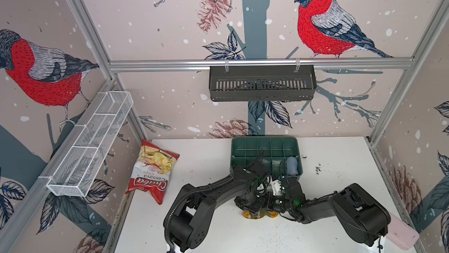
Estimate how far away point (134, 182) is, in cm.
95.8
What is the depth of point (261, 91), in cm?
107.1
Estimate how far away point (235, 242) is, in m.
0.89
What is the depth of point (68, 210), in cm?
75.6
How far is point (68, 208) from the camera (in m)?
0.76
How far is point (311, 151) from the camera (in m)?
1.18
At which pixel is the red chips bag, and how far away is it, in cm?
(154, 164), 105.2 cm
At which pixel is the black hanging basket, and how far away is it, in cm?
(226, 85), 94.7 cm
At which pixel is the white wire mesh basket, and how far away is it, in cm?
(73, 175), 70.6 cm
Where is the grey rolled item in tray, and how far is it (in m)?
(291, 163), 1.040 m
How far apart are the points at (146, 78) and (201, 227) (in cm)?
74.9
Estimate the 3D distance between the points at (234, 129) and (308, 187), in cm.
46.3
